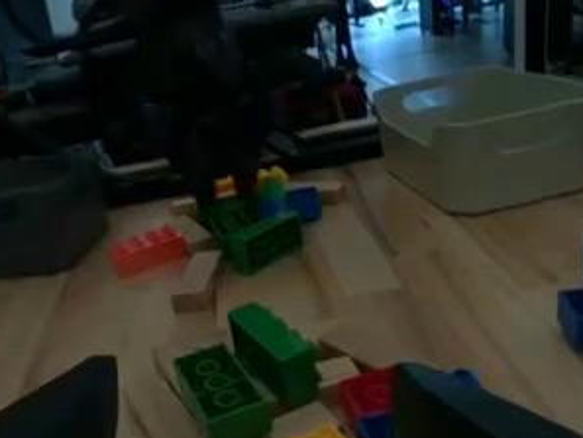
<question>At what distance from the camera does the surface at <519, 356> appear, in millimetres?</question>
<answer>376 mm</answer>
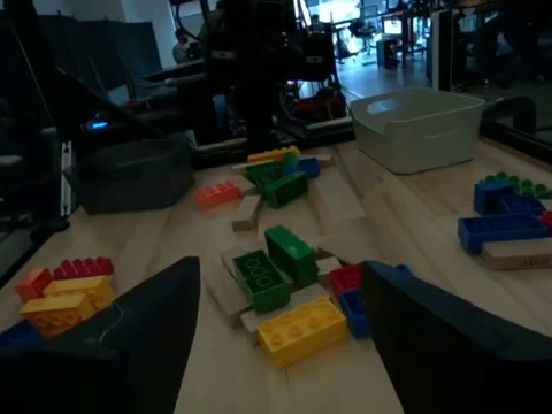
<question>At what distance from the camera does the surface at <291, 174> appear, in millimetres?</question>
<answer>568 mm</answer>
